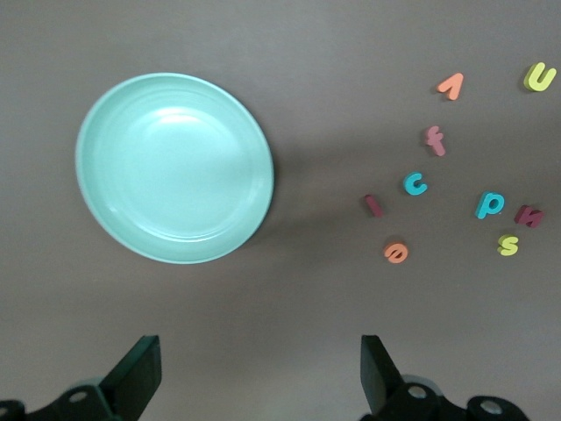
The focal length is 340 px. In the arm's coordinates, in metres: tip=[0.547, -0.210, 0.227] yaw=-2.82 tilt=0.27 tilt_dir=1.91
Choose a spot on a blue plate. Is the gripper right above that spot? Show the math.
Blue plate: at (173, 162)
Where the gripper would land: (272, 198)
Error right in the image ≈ -0.103 m
Error up in the image ≈ 0.044 m
Image right, in the arm's axes = (cos(yaw), sin(yaw)) = (cos(-2.82), sin(-2.82)) = (-0.949, -0.316)
Image up, in the arm's axes = (-sin(yaw), cos(yaw)) = (0.316, -0.949)
Move = error right × image right + error up × image up = -0.103 × (-0.949, -0.316) + 0.044 × (0.316, -0.949) = (0.112, -0.009) m
Target = tip + move = (0.547, -0.210) + (0.112, -0.009) = (0.659, -0.219) m
Distance to move = √(0.112² + (-0.009)²) = 0.112 m
Lined up (within 0.02 m)? 0.112 ≥ 0.02, so no
